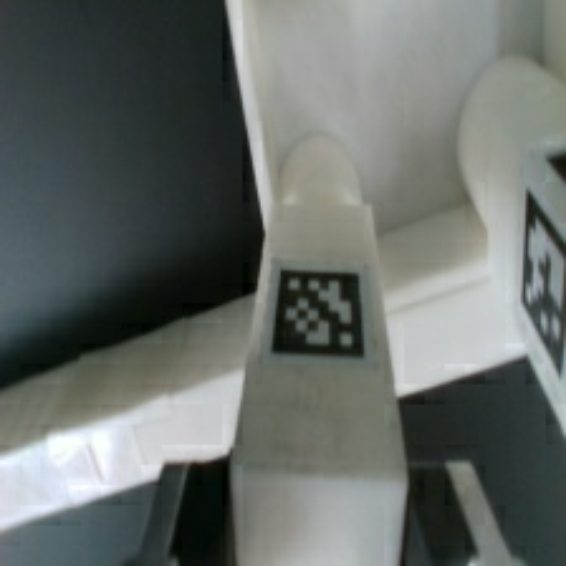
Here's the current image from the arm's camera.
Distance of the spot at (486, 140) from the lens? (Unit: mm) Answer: 127
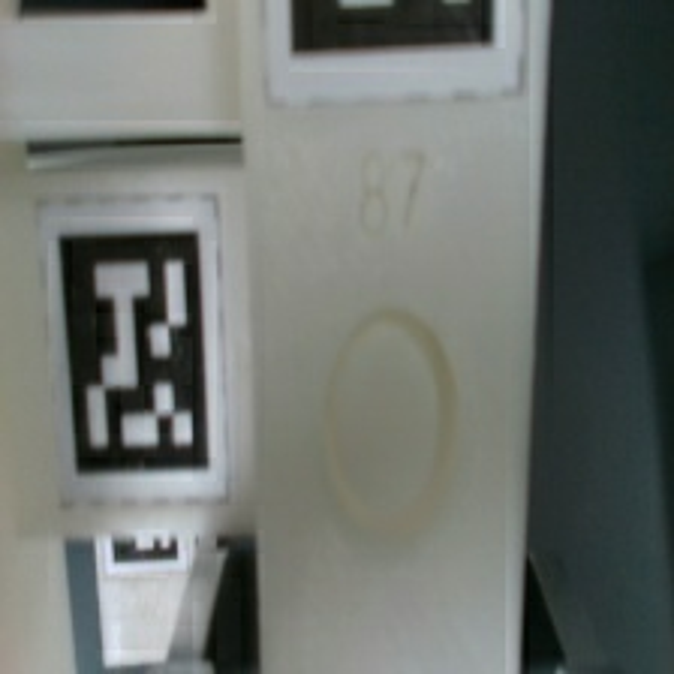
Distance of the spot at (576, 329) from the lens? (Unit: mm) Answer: 167
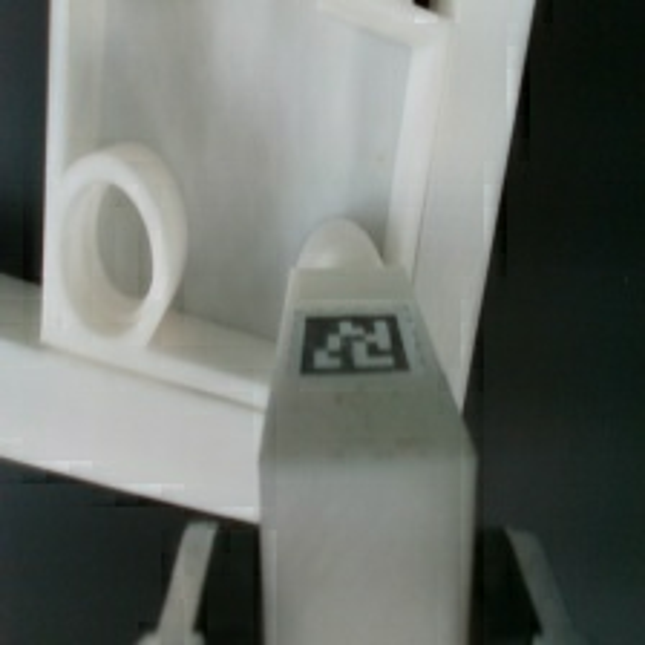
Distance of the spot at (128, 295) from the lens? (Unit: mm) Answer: 163
